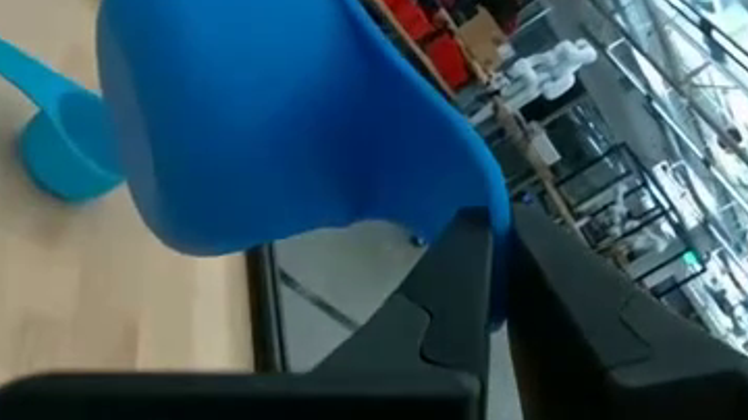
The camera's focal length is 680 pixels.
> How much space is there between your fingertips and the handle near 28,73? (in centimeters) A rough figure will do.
39 centimeters.
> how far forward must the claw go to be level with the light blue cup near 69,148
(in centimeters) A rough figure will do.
27 centimeters.
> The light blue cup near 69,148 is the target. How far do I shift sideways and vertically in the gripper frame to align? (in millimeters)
Left: 222 millimeters and down: 102 millimeters.
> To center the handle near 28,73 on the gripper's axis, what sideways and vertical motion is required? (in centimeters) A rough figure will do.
Left: 25 centimeters and down: 6 centimeters.
